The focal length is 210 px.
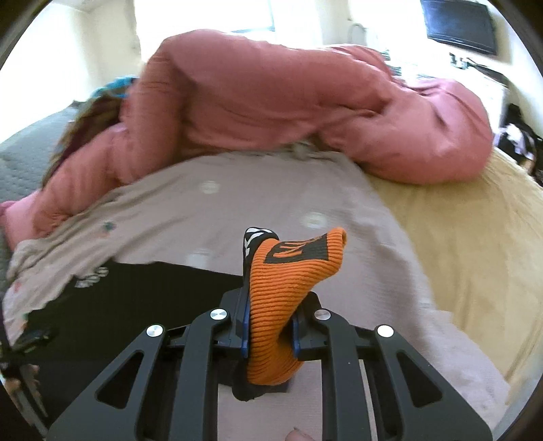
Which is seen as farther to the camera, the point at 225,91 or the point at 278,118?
the point at 278,118

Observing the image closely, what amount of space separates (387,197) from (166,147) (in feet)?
1.713

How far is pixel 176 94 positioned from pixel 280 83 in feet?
0.873

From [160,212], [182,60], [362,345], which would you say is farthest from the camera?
[160,212]

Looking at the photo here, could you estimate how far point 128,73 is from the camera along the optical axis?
156.8cm

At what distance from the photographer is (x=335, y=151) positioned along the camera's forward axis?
1.378ft

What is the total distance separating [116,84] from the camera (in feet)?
1.333

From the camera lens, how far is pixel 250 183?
414mm

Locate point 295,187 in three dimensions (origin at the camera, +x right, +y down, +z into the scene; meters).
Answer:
(0.048, -0.066, 0.382)

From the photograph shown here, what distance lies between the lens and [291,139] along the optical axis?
437 mm

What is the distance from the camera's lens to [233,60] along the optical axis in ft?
0.907

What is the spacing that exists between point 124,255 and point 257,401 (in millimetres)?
343

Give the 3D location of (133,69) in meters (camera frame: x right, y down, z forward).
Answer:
(-1.639, -1.841, 1.563)

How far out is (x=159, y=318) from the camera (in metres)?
0.224

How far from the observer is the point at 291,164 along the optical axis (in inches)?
17.60

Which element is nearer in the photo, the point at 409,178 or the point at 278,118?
the point at 409,178

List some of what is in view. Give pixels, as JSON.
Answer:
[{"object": "yellow blanket", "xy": [475, 254]}]

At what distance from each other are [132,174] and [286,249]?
1.742ft
